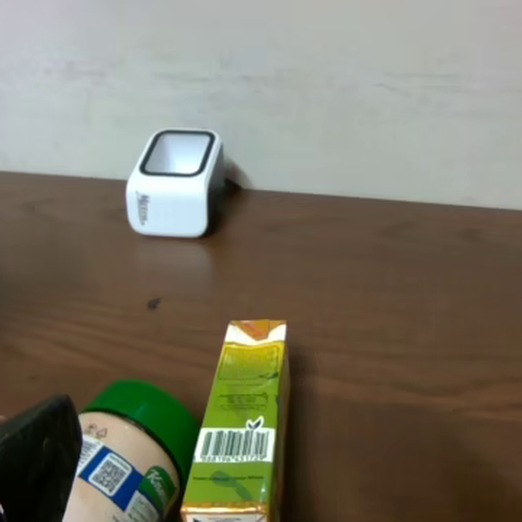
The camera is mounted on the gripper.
the carton located at (234, 487) relative to gripper ... Left by 3.3 cm, then down by 10.3 cm, then forward by 7.2 cm.
jaw tip to the jar located at (141, 428) distance ... 15.6 cm.
